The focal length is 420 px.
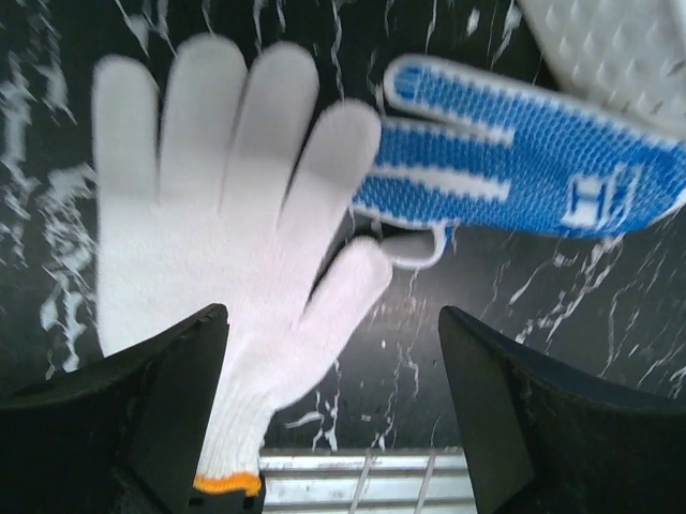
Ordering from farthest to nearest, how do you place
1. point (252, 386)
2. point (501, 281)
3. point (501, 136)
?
1. point (501, 281)
2. point (252, 386)
3. point (501, 136)

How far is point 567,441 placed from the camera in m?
0.066

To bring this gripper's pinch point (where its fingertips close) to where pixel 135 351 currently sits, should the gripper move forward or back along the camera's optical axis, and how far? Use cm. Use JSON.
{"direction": "back", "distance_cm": 5.1}

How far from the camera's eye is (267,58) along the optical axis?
0.180 metres

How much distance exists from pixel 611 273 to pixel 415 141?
0.177 m

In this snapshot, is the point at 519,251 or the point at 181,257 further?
the point at 519,251

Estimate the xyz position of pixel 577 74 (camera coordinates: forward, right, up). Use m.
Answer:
(0.204, 0.119, 0.092)

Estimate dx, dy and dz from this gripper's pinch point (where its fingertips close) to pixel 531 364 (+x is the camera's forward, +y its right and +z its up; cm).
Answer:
(-6.0, 4.3, -0.4)

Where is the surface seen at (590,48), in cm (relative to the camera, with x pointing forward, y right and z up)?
(19.4, 11.9, 9.9)

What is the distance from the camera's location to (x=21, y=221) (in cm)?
18.7

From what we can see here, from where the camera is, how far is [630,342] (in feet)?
0.972

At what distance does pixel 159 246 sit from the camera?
0.197 m

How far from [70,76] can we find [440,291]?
0.210 m

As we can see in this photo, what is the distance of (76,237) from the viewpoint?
0.638 ft

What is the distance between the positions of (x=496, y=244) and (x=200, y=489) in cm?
22.8

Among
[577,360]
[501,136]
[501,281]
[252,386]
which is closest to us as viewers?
[501,136]

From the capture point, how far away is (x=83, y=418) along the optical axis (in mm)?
65

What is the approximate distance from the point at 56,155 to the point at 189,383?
5.32 inches

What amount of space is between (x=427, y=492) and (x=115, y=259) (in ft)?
0.870

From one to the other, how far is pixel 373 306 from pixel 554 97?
5.35 inches

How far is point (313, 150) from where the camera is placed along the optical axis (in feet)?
0.629

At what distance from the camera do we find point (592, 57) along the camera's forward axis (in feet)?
0.641

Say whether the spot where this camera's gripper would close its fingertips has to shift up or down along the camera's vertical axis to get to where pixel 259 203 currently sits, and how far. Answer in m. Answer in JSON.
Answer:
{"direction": "up", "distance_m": 0.046}

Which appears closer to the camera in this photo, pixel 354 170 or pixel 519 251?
pixel 354 170

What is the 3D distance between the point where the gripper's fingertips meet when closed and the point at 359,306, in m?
0.083

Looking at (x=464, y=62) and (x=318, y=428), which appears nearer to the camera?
(x=464, y=62)

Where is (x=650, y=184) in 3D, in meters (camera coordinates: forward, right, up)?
(0.196, 0.149, 0.036)
